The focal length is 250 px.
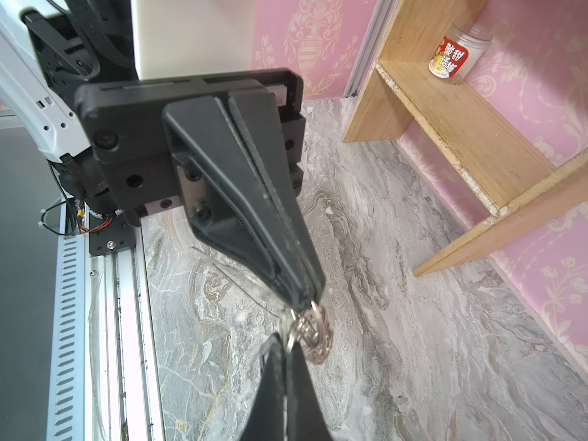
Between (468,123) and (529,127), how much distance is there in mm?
142

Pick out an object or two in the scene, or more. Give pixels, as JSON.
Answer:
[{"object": "keyring", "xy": [311, 336]}]

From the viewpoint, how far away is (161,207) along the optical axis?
0.127 meters

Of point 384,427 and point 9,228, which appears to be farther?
point 9,228

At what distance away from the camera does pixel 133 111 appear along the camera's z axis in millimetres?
88

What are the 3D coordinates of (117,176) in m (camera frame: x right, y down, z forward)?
(-0.077, -0.018, 0.104)

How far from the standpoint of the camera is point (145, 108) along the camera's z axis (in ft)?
0.295

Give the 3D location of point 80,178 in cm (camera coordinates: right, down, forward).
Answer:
(-31.6, -5.9, 35.1)

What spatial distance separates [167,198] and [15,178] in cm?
59.6

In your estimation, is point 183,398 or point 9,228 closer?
point 183,398

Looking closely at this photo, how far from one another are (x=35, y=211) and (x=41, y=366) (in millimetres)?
265

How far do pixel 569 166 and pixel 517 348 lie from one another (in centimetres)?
37.8

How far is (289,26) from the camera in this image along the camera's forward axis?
657 millimetres

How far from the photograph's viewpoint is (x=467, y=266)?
22.77 inches

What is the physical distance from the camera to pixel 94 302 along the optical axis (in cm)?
38.8

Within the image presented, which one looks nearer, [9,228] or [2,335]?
[2,335]

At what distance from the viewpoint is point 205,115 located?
0.093 metres

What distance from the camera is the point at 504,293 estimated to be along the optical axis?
22.09 inches
